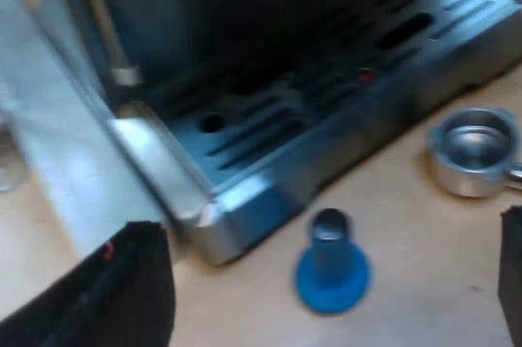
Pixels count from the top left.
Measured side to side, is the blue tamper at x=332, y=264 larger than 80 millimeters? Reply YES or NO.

NO.

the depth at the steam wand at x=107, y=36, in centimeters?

About 38.8 centimeters.

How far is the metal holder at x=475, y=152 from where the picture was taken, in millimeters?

About 427 millimeters.

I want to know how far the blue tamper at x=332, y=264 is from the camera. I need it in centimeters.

About 34.7 centimeters.

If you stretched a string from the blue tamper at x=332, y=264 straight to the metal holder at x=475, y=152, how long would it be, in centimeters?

About 14.7 centimeters.

